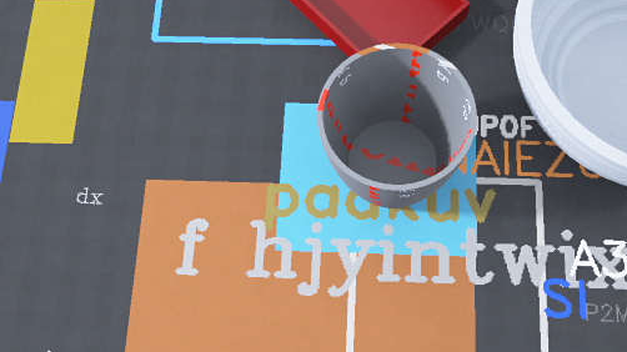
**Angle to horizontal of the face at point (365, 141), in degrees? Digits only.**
1

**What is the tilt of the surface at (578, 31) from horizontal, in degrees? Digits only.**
40

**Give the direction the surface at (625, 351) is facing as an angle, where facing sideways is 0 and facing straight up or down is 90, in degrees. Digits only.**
90

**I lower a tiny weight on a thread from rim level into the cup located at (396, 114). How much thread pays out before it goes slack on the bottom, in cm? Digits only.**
4.4

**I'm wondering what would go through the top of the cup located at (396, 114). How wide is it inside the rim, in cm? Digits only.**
4.8

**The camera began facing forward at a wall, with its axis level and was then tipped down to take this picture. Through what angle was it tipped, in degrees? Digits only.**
71

